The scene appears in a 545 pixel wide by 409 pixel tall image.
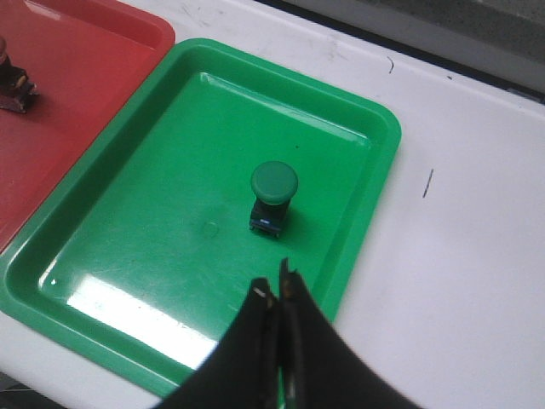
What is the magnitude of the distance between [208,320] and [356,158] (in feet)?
0.724

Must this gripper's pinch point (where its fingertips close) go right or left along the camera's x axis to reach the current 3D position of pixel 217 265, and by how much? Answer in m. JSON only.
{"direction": "left", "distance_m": 0.049}

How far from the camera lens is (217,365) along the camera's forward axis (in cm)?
7.2

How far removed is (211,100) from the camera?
460 mm

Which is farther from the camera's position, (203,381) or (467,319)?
(467,319)

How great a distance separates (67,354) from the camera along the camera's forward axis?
0.324m

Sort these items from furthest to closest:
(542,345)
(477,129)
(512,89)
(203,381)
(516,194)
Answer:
(512,89) > (477,129) > (516,194) > (542,345) > (203,381)

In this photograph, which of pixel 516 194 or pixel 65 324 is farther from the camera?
pixel 516 194

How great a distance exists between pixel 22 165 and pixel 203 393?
0.407 metres

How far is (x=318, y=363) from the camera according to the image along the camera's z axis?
72mm

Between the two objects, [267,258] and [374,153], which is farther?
[374,153]

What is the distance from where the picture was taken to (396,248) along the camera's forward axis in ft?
1.294

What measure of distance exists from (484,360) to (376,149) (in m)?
0.211

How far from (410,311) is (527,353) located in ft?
0.332

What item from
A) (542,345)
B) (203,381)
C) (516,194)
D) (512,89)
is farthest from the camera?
(512,89)

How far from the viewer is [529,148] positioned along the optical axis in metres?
0.466

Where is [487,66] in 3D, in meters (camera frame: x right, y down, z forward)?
(0.257, -0.151, 0.500)

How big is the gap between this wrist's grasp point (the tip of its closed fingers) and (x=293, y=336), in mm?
35

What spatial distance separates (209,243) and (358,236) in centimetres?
13.4

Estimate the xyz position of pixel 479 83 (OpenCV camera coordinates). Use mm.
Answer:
(251, -134, 507)

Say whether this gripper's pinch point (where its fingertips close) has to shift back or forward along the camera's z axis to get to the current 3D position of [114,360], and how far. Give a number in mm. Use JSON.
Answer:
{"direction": "forward", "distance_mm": 190}

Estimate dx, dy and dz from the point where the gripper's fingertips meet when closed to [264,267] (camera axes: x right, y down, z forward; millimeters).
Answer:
(-8, 33, 258)

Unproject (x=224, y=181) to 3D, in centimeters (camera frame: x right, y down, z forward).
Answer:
(-4.5, -1.3, 41.2)

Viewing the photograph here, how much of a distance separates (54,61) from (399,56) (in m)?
0.401

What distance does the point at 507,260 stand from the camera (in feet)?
1.308

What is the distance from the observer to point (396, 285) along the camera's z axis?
0.377 metres

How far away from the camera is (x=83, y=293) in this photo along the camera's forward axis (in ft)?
1.143
